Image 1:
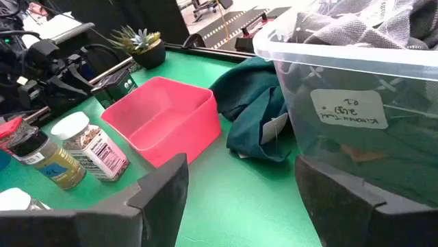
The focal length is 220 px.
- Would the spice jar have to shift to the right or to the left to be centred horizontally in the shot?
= right
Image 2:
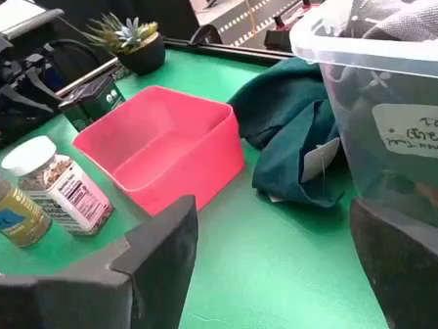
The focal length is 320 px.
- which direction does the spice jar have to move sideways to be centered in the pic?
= right
